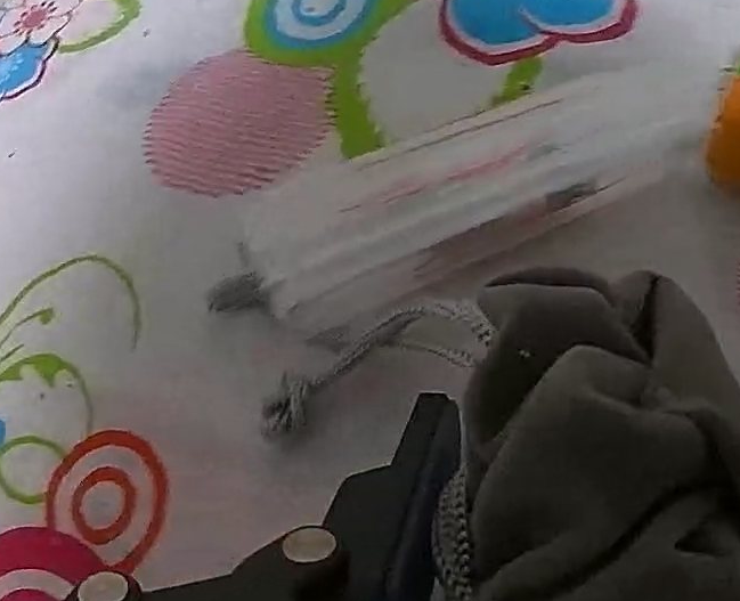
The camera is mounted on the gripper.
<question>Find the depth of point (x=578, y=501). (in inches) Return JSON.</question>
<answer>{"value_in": 2.8}</answer>
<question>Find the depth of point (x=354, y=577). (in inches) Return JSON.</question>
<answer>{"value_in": 3.2}</answer>
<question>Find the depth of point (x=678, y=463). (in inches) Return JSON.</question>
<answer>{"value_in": 2.7}</answer>
